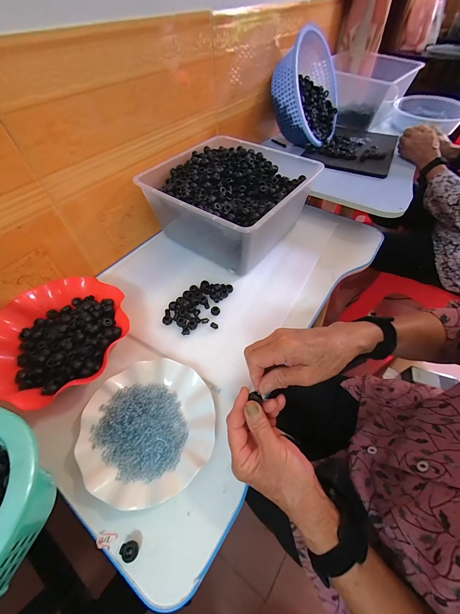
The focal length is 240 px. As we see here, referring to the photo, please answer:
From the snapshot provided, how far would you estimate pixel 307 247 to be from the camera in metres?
0.59

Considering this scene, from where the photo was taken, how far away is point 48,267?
0.45 metres

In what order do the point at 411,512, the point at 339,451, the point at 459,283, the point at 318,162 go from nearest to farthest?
the point at 411,512, the point at 339,451, the point at 318,162, the point at 459,283

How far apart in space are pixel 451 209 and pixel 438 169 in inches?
5.30

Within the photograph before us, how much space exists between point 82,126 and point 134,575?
615mm

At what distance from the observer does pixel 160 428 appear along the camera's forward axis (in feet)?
1.12

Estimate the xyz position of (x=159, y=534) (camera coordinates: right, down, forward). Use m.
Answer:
(-0.083, 0.270, 0.288)

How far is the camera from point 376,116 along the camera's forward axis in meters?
0.86

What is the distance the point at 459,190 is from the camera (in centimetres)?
59.2

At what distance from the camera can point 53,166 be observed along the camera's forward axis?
15.26 inches

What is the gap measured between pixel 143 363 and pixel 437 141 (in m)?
0.95

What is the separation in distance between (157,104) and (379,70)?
1.09m

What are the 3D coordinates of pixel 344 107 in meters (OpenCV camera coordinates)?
(0.420, -0.727, 0.887)

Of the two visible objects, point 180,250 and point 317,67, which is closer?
point 180,250

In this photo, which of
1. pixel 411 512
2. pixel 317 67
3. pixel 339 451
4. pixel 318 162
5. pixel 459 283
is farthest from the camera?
pixel 317 67

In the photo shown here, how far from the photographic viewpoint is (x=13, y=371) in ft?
1.28

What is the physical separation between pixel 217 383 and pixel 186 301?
0.538 ft

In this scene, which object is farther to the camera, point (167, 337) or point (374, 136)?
point (374, 136)

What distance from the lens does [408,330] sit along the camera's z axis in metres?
0.31

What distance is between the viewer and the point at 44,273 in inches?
17.72

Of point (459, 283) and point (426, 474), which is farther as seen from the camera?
point (459, 283)

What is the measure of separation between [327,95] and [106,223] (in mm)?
841

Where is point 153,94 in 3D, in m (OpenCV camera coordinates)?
(-0.148, -0.411, 0.470)
